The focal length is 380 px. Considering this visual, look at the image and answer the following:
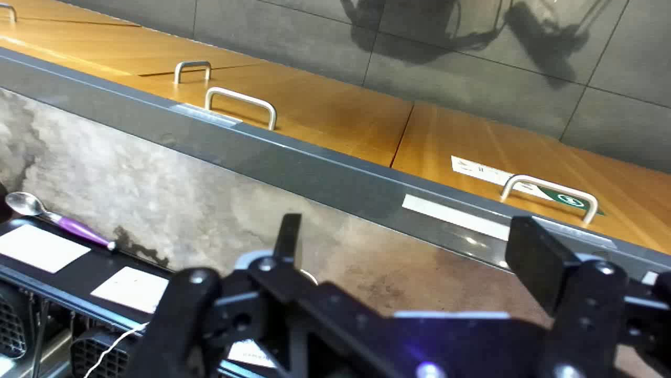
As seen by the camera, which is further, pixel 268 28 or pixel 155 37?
pixel 268 28

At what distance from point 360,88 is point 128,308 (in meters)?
0.785

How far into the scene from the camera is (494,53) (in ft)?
3.425

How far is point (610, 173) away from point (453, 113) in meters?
0.383

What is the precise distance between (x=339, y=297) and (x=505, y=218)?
0.328 m

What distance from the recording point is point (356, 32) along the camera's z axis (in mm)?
1097

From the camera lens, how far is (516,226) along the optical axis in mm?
155

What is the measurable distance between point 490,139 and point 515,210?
0.458 m

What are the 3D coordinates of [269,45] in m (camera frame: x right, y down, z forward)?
(-0.206, -0.437, 1.163)

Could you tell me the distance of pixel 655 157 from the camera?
3.424 feet

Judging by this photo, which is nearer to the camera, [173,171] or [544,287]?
[544,287]

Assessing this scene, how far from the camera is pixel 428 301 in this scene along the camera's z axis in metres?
0.422

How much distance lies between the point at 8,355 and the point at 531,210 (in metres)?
0.656

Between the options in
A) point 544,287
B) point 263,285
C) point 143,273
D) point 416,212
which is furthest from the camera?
point 143,273

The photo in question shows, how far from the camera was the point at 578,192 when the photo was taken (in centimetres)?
45.0

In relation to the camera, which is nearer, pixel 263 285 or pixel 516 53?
pixel 263 285

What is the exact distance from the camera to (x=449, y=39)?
1054 mm

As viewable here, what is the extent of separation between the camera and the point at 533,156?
737 millimetres

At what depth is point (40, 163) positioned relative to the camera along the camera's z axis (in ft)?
1.619

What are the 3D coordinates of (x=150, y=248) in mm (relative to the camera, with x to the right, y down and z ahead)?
(-242, 76, 497)

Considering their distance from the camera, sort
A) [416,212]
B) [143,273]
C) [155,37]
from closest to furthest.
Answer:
[416,212]
[143,273]
[155,37]

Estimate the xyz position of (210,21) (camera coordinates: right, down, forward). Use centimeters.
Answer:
(-39.0, -51.8, 118.6)
